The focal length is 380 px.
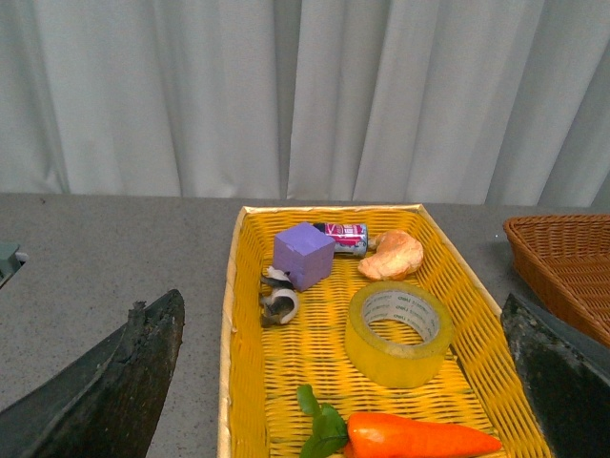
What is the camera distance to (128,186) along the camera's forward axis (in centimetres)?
69.2

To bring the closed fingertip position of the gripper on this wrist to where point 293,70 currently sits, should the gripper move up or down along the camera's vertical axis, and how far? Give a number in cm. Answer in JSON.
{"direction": "up", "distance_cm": 28.1}

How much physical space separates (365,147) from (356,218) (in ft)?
0.484

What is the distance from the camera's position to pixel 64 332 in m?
0.433

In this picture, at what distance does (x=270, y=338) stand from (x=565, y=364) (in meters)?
0.379

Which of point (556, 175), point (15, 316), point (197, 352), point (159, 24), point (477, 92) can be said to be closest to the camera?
point (197, 352)

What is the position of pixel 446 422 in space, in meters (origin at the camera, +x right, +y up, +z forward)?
(0.135, -0.178, 0.359)

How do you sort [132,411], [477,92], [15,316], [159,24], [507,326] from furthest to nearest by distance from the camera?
1. [477,92]
2. [159,24]
3. [15,316]
4. [507,326]
5. [132,411]

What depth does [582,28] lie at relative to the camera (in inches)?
23.30

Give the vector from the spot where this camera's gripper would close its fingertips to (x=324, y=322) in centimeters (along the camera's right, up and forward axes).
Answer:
(1.4, -8.7, 35.9)

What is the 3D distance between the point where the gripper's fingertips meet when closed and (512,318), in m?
0.043

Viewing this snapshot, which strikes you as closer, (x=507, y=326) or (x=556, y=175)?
(x=507, y=326)

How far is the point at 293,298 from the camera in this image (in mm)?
446

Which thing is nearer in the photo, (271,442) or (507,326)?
(507,326)

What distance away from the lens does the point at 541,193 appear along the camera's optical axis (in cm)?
74.8

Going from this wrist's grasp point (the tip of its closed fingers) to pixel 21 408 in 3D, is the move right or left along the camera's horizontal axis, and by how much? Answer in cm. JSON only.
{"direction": "left", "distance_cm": 5.6}

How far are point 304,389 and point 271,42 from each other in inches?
19.27

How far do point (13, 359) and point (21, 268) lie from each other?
174mm

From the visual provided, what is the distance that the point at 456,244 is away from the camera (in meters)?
0.623

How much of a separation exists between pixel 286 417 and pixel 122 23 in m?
0.569

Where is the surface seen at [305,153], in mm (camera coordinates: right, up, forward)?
(2, 141, 658)

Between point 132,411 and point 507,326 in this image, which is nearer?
point 132,411

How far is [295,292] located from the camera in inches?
19.69

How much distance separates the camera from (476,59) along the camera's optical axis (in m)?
0.599

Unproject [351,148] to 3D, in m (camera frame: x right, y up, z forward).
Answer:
(0.084, 0.154, 0.678)

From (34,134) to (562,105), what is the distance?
91.1 centimetres

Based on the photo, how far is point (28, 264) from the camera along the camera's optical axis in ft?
1.744
